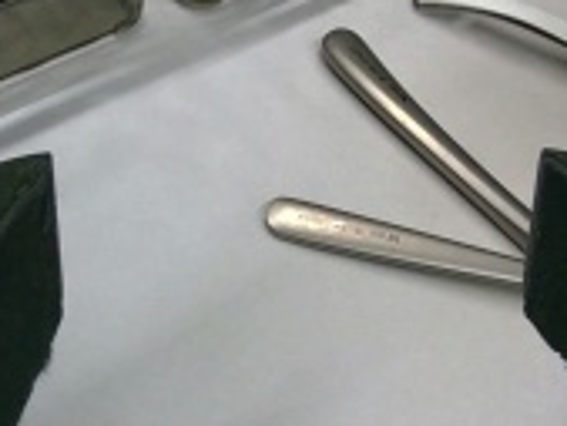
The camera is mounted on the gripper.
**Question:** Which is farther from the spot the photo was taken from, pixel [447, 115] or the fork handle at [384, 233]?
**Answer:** pixel [447, 115]

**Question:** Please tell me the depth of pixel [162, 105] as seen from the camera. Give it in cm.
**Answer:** 22.7 cm

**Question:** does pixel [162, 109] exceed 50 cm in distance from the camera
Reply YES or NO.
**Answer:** NO

